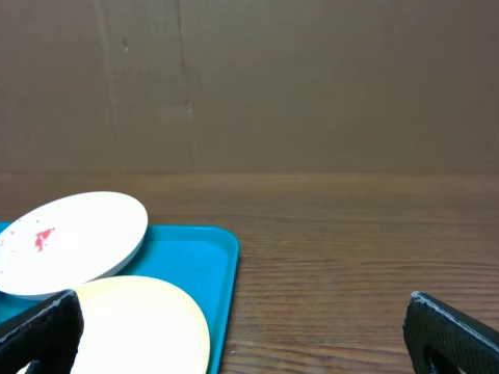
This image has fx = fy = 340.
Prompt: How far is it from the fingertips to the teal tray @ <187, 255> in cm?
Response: roughly 33.3cm

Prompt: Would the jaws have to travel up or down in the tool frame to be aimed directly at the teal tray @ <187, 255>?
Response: down

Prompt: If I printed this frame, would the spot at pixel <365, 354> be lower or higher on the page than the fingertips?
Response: lower

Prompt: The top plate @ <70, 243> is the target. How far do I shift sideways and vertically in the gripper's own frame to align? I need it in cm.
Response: left 22.4cm; down 17.8cm

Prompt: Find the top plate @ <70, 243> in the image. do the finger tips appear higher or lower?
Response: lower

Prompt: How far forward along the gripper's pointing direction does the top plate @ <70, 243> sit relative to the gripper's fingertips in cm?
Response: roughly 29.1cm

